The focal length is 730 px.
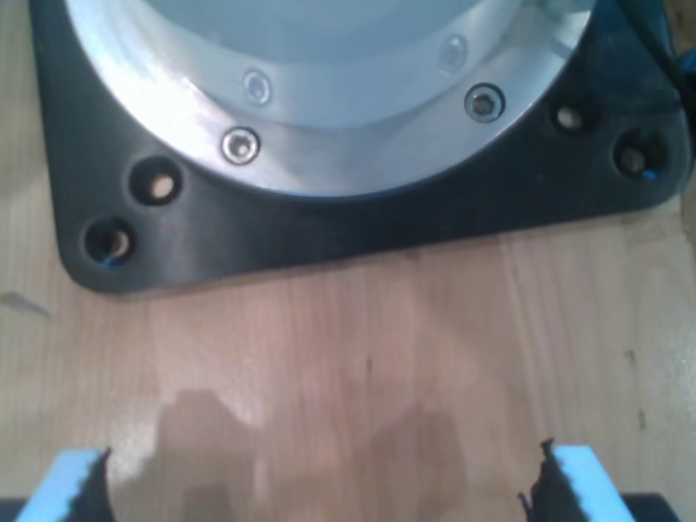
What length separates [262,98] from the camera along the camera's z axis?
121 mm

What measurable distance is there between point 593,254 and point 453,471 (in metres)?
0.06

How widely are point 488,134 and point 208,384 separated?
0.279 ft

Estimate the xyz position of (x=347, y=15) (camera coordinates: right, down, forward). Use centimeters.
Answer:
(0.0, -2.9, 8.8)

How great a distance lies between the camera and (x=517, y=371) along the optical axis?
17.0cm

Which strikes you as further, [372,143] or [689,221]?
[689,221]

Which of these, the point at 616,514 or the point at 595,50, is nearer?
the point at 616,514

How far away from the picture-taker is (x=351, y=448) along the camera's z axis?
170 mm

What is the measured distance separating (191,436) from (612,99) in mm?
122

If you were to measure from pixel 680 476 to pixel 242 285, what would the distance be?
108mm

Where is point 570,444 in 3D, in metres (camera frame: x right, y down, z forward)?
(0.050, 0.041, 0.168)

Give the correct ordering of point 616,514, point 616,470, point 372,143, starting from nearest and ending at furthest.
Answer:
point 616,514 < point 372,143 < point 616,470

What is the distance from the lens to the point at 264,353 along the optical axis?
173 mm

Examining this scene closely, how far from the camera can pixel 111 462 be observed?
17.2 cm

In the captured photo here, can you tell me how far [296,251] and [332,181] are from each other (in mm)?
23

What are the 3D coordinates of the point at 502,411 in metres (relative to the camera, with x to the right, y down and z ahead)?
(0.035, 0.034, 0.169)

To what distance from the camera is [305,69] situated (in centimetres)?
10.4

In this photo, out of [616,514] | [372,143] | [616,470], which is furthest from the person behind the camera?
[616,470]

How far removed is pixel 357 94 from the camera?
0.11 metres

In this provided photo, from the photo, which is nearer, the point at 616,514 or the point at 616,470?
the point at 616,514

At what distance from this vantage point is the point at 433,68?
109 millimetres

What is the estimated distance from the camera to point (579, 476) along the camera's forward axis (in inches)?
4.52
